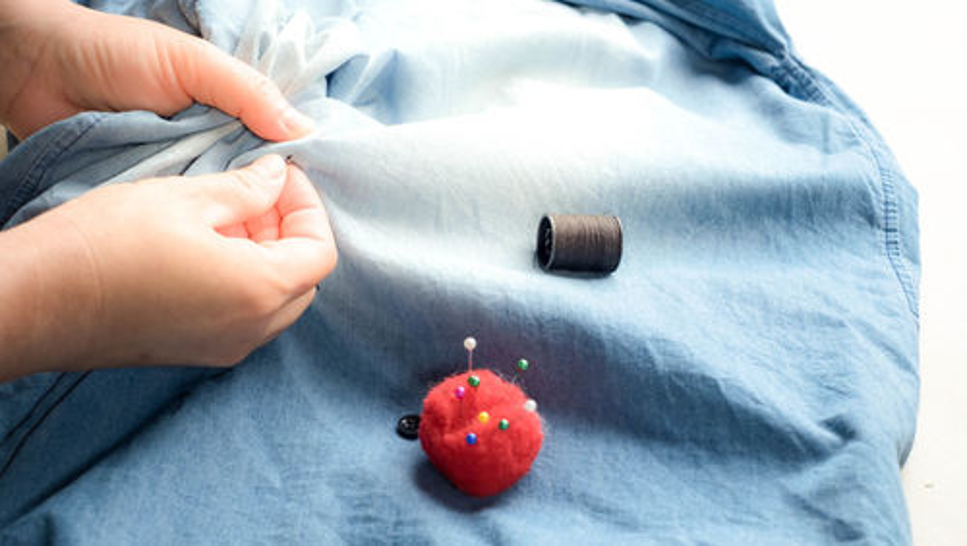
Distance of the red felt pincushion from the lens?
0.39 meters
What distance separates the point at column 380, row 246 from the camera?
0.44 meters
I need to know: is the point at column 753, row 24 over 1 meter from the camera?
no
